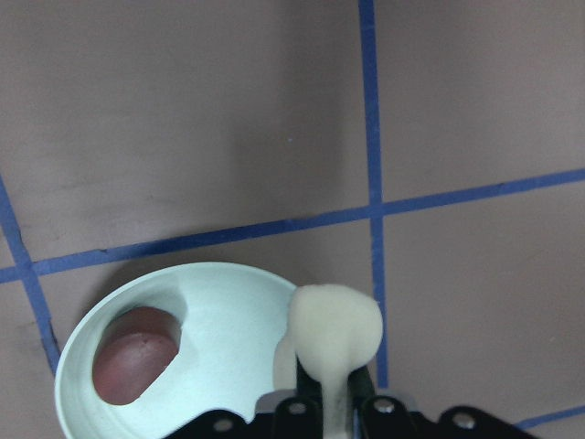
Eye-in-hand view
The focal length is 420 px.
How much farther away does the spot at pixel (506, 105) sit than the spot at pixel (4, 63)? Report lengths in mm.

63 millimeters

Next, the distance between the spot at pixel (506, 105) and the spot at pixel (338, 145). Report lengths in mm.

125 millimeters

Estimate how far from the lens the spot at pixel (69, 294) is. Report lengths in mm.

286 millimeters

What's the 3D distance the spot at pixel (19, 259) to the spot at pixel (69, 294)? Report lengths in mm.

38 millimeters

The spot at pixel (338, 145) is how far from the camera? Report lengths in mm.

287 millimeters

